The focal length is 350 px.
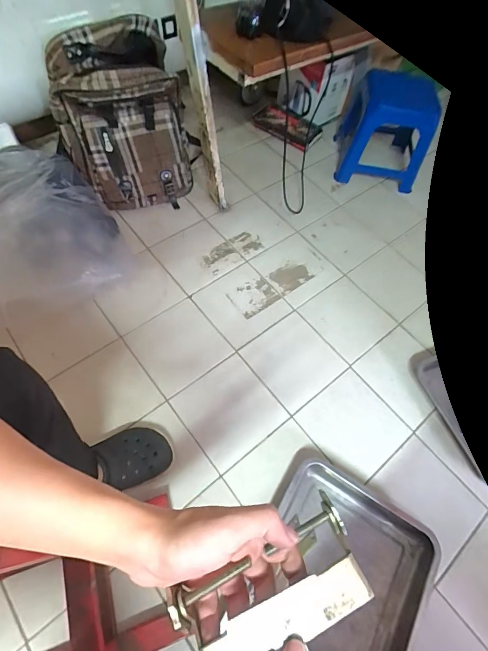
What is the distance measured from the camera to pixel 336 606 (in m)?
0.244

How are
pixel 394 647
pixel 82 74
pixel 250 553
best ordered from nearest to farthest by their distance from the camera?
pixel 250 553 < pixel 394 647 < pixel 82 74

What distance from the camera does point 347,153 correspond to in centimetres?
106.6

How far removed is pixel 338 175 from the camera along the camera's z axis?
1.090 meters

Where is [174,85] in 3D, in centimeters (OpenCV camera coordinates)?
(-16.6, -57.3, 82.7)

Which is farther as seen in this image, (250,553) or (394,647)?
(394,647)

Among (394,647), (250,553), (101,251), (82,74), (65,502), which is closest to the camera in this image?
(65,502)

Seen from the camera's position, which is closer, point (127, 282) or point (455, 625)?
point (455, 625)

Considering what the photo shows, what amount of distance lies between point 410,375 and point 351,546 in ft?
1.282

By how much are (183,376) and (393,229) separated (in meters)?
0.731

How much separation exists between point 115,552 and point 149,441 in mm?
485

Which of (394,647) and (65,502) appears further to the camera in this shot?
(394,647)

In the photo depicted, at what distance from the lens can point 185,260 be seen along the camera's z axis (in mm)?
944

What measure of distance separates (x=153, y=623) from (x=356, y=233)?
99.1cm

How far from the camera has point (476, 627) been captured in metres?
0.598

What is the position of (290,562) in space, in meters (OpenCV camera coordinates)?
(0.035, 0.181, 0.264)

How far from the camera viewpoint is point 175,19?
886 millimetres

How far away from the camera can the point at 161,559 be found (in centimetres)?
22.2

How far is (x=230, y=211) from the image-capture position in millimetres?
1033

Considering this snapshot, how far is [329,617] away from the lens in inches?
9.53

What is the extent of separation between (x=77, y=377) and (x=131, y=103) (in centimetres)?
65.4

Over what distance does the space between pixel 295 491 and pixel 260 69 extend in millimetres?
842

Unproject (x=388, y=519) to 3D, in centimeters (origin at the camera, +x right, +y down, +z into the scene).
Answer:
(27.5, 36.9, 66.0)
